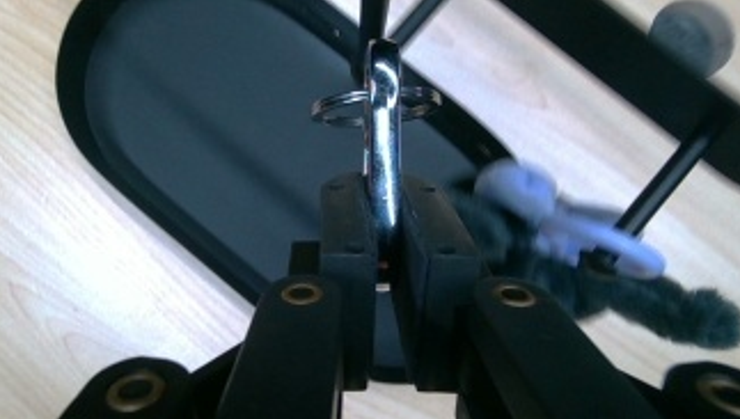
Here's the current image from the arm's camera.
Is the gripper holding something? Yes, a shiny metal piece
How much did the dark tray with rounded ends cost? Can't tell from the photo
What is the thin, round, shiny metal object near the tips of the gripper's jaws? A metal ring, like a key ring
Say the depth of the silver metal clip at x=381, y=136. Looks like 0.095m.
